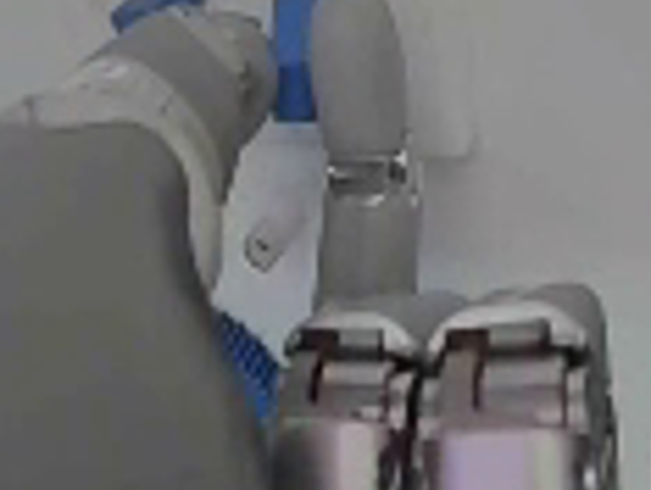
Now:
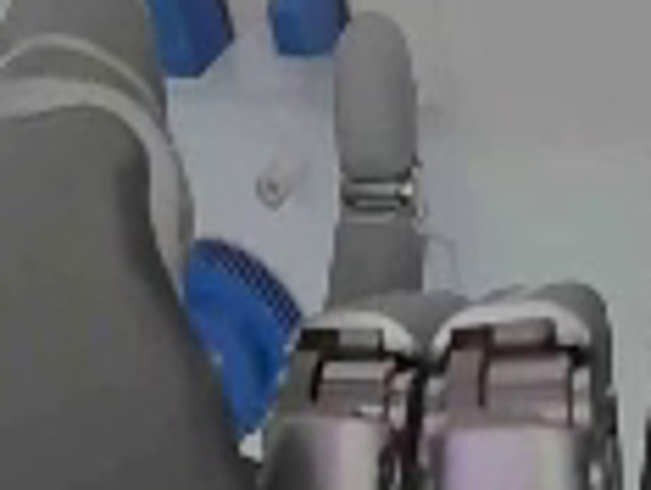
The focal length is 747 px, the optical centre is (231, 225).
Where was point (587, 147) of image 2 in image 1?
[634, 202]
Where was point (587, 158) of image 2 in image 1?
[633, 214]
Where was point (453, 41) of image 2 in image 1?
[483, 78]
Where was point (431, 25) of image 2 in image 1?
[458, 58]
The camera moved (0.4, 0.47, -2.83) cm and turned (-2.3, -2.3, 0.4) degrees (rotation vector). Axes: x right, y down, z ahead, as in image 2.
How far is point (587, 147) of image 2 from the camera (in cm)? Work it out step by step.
In image 1: (634, 202)
Lens distortion: too large to triangulate
Depth by eye ≈ 16.5 cm
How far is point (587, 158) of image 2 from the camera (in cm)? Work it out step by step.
In image 1: (633, 214)
Lens distortion: too large to triangulate
Depth by eye ≈ 16.7 cm
